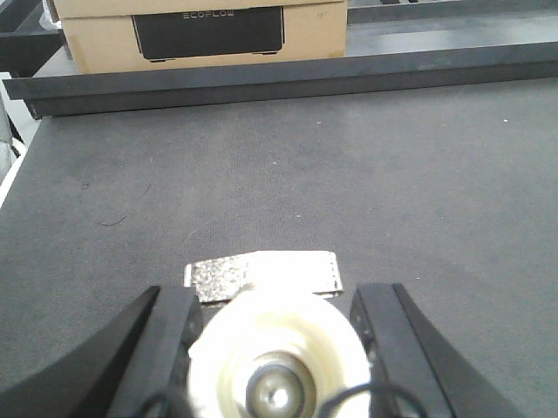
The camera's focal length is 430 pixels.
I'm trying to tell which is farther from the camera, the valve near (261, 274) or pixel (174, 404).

The valve near (261, 274)

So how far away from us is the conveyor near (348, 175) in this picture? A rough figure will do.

68 centimeters

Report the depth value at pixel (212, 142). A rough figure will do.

74 centimeters

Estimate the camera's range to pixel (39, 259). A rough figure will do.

58 centimeters

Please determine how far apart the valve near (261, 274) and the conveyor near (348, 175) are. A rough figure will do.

54 centimeters

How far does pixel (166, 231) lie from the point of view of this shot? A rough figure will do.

60 centimeters

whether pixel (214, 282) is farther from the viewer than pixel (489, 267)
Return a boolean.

False

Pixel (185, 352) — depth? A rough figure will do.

10 centimeters

